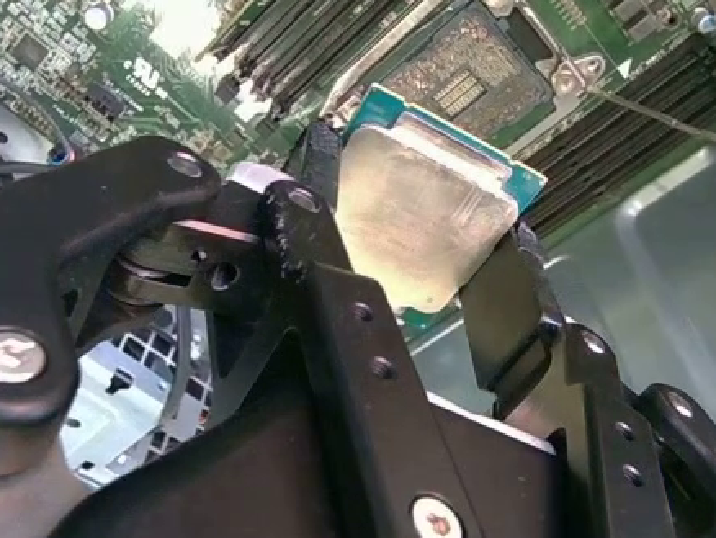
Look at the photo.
### What's the distance from my viewpoint to the cpu at (422, 206), in meters?
0.143 m

### What's the depth to the thin locking lever at (656, 115), in meters?
0.264 m

### So how far away from us is the spot at pixel (648, 319) in this picture, in meters?
0.244 m

### From the camera, how far is the spot at pixel (494, 251), in meters?
0.150 m

### Checking: how far is the spot at pixel (502, 354) from the cpu at (422, 206), in meters?
0.036 m

### Roughly how far is the thin locking lever at (656, 115) from the spot at pixel (528, 378) in the actual scene, in meters?
0.191 m

### Estimate depth: the spot at pixel (648, 48). Measure in meters.
0.249 m

